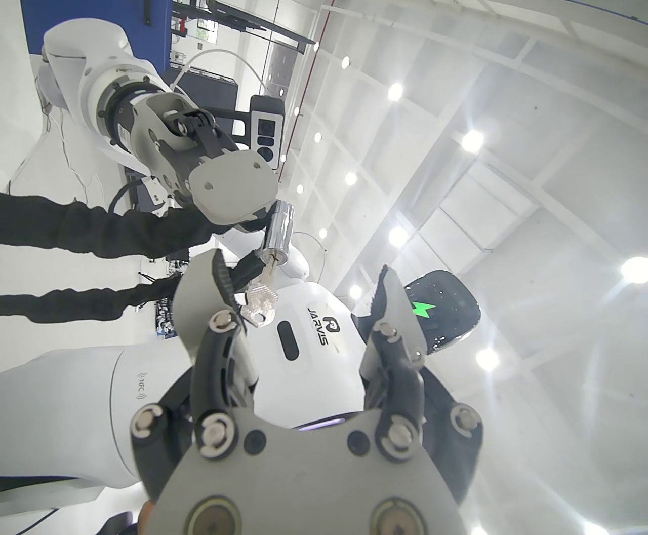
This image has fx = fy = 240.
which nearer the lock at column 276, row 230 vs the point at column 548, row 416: the lock at column 276, row 230
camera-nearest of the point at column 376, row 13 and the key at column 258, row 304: the key at column 258, row 304
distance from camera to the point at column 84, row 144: 2.18 m
